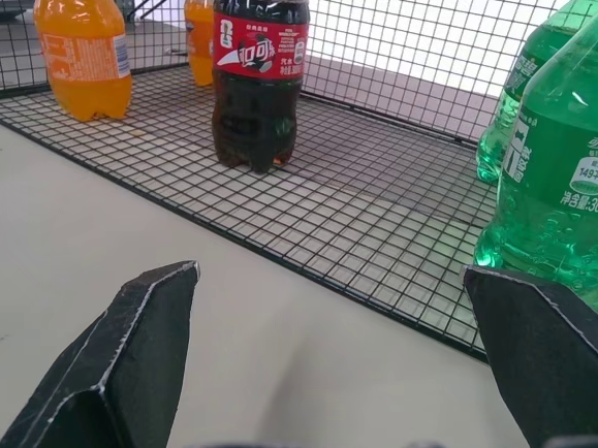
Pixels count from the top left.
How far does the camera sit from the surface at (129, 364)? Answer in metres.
0.06 metres, roughly.
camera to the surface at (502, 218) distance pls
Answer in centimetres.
Its depth is about 19 centimetres.
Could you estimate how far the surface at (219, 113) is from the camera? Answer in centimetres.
28 centimetres.
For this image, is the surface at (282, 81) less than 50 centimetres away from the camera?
Yes
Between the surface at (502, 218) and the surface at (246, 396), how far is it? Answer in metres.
The distance is about 0.14 metres.
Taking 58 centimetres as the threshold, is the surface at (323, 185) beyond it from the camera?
No
